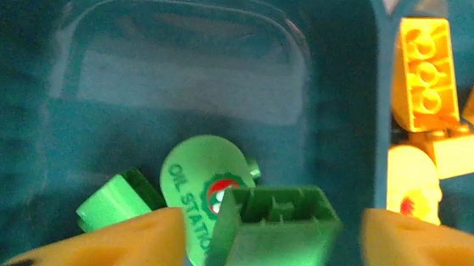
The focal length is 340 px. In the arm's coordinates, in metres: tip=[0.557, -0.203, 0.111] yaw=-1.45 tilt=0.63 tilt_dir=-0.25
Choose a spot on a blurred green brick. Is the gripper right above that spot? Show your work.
Blurred green brick: at (271, 249)
Going straight down, the gripper lands at: (274, 224)
Gap right in the picture ≈ -0.002 m
Gap up in the picture ≈ -0.006 m
Picture right, in the arm's axes = (cos(yaw), sin(yaw)) = (cos(-1.45), sin(-1.45)) = (0.121, -0.993)
Picture up, in the arm's axes = (-sin(yaw), cos(yaw)) = (0.993, 0.121)
Move = gap right × picture right + gap up × picture up = -0.002 × (0.121, -0.993) + (-0.006) × (0.993, 0.121) = (-0.006, 0.001) m
New position = tip + move = (0.557, -0.203) + (-0.006, 0.001) = (0.551, -0.202) m
Length of the move = √((-0.006)² + 0.001²) = 0.006 m
Lined up (within 0.02 m)? 0.006 < 0.02, so yes
